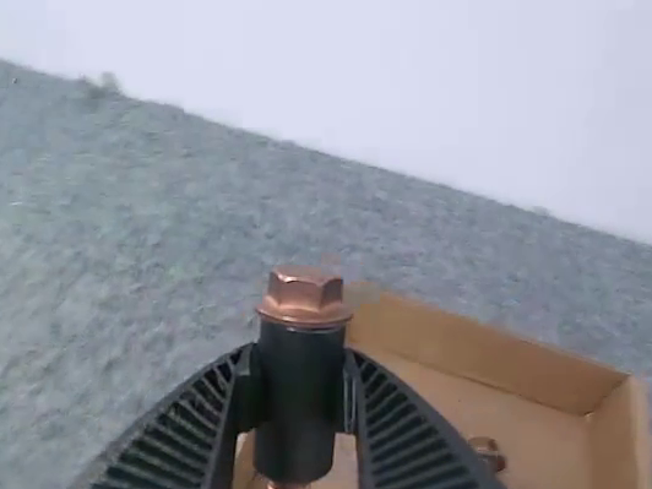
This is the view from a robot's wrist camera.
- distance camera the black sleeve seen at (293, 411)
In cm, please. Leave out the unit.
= 11.3
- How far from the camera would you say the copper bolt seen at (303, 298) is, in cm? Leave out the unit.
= 11.2
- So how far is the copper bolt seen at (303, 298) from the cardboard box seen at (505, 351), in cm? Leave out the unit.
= 18.2
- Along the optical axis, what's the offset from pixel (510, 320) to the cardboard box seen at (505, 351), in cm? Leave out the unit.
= -5.1
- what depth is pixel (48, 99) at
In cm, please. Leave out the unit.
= 44.7
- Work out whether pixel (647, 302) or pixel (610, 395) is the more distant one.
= pixel (647, 302)
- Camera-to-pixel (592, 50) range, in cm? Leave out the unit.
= 32.0
